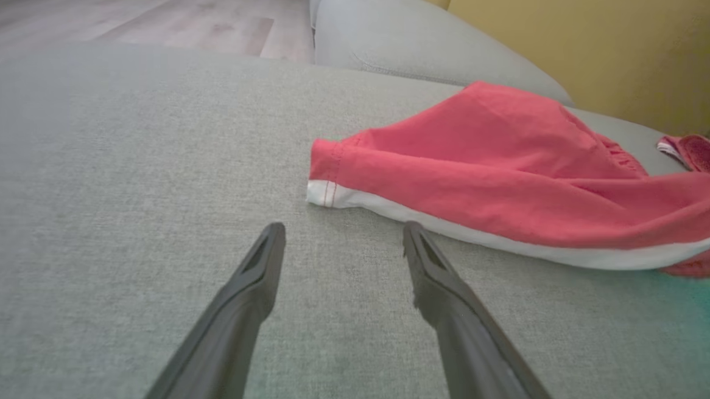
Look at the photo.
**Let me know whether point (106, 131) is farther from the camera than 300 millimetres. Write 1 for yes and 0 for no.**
0

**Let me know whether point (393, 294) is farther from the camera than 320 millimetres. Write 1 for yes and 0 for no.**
0

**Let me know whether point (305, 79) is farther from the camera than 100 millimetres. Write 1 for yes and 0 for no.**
1

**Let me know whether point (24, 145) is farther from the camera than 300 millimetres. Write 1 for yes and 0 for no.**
0

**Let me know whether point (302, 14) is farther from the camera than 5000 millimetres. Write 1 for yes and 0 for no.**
0

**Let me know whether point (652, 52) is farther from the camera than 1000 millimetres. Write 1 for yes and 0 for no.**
0

